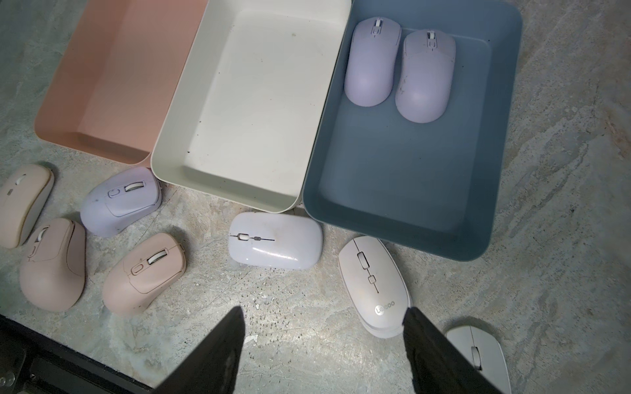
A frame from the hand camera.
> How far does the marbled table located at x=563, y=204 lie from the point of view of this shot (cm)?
24.4 cm
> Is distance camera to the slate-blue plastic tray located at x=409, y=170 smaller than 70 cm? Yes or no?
Yes
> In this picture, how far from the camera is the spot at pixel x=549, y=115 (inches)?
10.3 in
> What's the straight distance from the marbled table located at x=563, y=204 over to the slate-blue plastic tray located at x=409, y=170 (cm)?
16.6 cm
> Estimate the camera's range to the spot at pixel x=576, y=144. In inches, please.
9.9 in
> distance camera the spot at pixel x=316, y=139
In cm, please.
24.5 cm
